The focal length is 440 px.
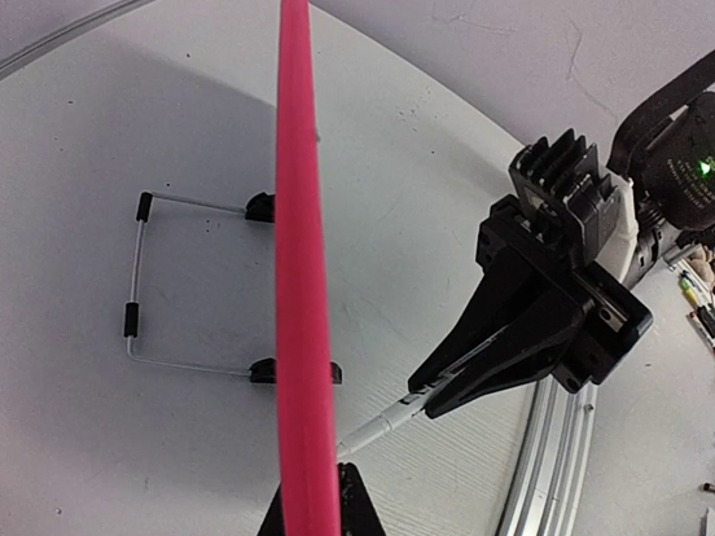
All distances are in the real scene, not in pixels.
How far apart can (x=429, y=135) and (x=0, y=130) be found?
1.778ft

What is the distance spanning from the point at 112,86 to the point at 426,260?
1.348 ft

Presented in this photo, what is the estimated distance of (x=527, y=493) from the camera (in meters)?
0.378

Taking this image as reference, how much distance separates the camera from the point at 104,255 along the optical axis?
0.331 m

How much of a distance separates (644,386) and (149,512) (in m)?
0.635

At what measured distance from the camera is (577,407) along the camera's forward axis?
0.456 meters

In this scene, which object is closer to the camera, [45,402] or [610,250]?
[610,250]

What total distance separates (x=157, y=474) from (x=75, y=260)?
0.613 feet

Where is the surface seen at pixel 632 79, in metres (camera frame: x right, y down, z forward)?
(0.448, -0.296, 0.572)

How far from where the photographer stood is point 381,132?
22.01 inches

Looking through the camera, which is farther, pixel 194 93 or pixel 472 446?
pixel 194 93

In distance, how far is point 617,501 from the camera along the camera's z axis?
423 mm

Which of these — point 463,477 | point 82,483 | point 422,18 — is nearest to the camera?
point 82,483

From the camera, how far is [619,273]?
0.610 feet

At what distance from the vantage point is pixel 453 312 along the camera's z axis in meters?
0.460

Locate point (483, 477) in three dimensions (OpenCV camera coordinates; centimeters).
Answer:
(12.3, 19.9, 37.8)

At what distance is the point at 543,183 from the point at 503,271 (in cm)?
8.0

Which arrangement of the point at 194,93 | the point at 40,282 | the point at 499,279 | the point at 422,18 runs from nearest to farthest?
1. the point at 499,279
2. the point at 40,282
3. the point at 194,93
4. the point at 422,18

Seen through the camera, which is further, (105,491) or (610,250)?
(105,491)

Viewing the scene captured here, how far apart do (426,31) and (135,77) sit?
19.16 inches

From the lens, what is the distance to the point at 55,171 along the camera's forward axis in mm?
343

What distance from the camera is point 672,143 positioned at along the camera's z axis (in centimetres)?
17.5

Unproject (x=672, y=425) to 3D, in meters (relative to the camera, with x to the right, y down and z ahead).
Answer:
(0.490, 0.244, 0.535)
